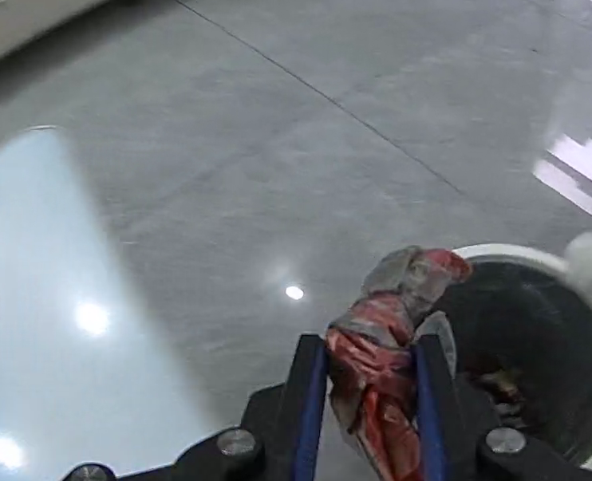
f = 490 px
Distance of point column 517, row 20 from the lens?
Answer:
Maybe 1.197 meters.
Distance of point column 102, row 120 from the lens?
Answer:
Maybe 1.127 meters.
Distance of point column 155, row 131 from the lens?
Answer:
Maybe 1.063 meters.
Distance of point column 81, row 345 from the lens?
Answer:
Maybe 0.217 meters.
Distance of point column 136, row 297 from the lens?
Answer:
Maybe 0.229 meters.
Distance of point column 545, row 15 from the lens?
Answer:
Maybe 1.213 meters.
